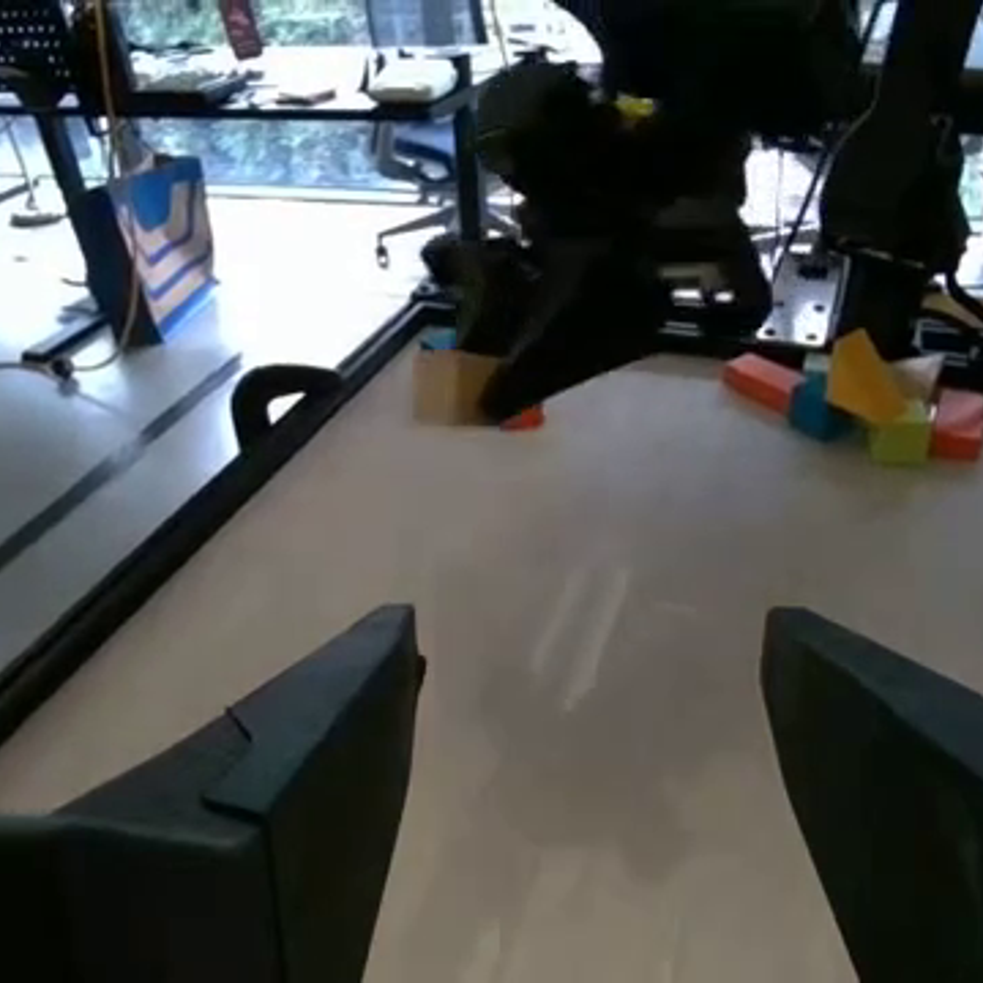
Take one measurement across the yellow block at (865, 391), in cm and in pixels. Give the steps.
Physical span ≈ 5.9 cm
Edge pixels: (833, 348), (888, 423)
Apparent span = sqrt((888 - 833)^2 + (423 - 348)^2) = 93 px
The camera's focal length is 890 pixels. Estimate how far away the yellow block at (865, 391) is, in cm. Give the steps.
Distance = focal length * physical span / apparent span = 890 * 5.9 / 93 = 56.5 cm
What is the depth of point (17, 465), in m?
2.368
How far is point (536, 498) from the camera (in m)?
0.552
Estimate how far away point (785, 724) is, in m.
0.096
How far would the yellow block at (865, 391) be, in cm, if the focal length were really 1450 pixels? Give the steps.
Distance = focal length * physical span / apparent span = 1450 * 5.9 / 93 = 92.0 cm
